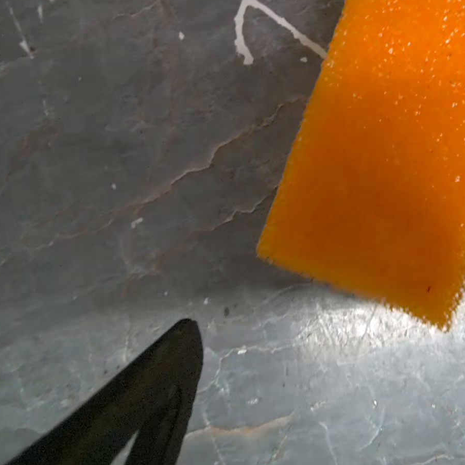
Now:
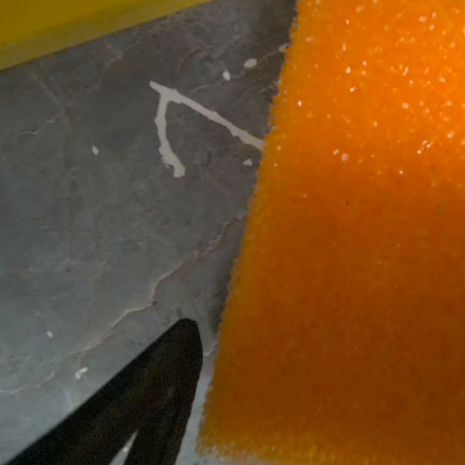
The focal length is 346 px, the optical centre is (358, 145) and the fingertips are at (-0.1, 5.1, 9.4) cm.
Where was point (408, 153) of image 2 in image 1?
[430, 50]
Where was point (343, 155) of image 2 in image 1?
[385, 49]
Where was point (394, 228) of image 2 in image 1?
[414, 106]
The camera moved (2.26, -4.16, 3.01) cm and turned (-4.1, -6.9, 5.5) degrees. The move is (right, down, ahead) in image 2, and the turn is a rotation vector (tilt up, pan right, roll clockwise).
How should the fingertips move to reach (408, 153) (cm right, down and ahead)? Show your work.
Match in image 1: (430, 50)
Lens distortion: small
With the camera's turn undone = (430, 50) rotated by (4.1, 6.9, -5.5) degrees = (466, 10)
Parallax in y = 10 - 153 = -143 px
Pixels from centre = 10 - 145 = -135 px
Depth = (focal length × move down - pixels from centre × move ahead) / parallax = (346 × (-4.16) - (-135) × 3.01) / (-143) = (-1439.36 - (-406.35)) / (-143) = -1033.01 / (-143) = 7.2 cm
Right of the camera = (x - centre x) × depth / focal length = (408 - 358) × 7.2 / 346 = 1.0 cm
Down from the camera = (y - centre y) × depth / focal length = (153 - 145) × 7.2 / 346 = 0.2 cm
Offset = (right, down, depth) - fingertips = (1.0, 0.2, 7.2) - (-0.1, 5.1, 9.4) = (1.1, -4.9, -2.2) cm
Between the fingers? no
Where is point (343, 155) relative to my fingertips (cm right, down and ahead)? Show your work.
Match in image 1: (385, 49)
Lens distortion: small
With the camera's turn undone = (385, 49) rotated by (4.1, 6.9, -5.5) degrees = (418, 16)
Parallax in y = 16 - 155 = -139 px
Pixels from centre = 16 - 145 = -129 px
Depth = (focal length × move down - pixels from centre × move ahead) / parallax = (346 × (-4.16) - (-129) × 3.01) / (-139) = (-1439.36 - (-388.29)) / (-139) = -1051.07 / (-139) = 7.6 cm
Right of the camera = (x - centre x) × depth / focal length = (343 - 358) × 7.6 / 346 = -0.3 cm
Down from the camera = (y - centre y) × depth / focal length = (155 - 145) × 7.6 / 346 = 0.2 cm
Offset = (right, down, depth) - fingertips = (-0.3, 0.2, 7.6) - (-0.1, 5.1, 9.4) = (-0.2, -4.9, -1.8) cm
Between the fingers? no
